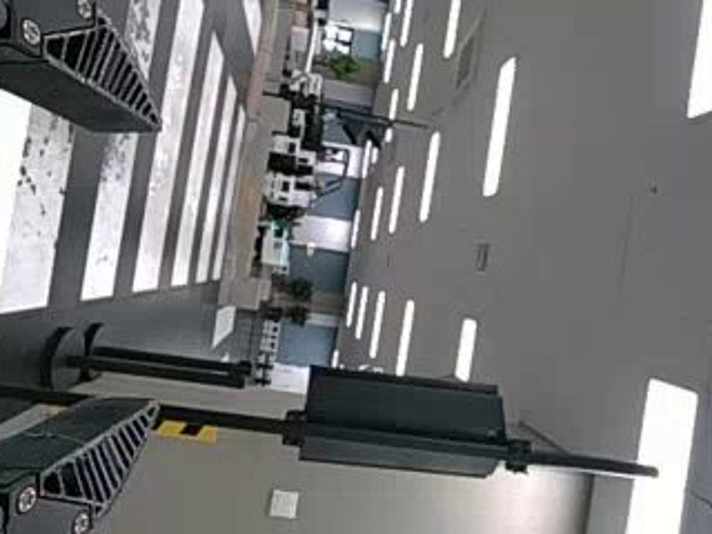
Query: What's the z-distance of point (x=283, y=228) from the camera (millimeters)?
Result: Approximately 9918 mm.
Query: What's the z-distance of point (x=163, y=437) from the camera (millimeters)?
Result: Approximately 2189 mm.
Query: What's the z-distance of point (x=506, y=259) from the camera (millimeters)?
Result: Approximately 3922 mm.
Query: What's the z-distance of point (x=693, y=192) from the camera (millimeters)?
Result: Approximately 2145 mm.
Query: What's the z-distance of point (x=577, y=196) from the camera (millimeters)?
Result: Approximately 3051 mm.
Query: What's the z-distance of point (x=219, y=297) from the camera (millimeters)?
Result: Approximately 6479 mm.
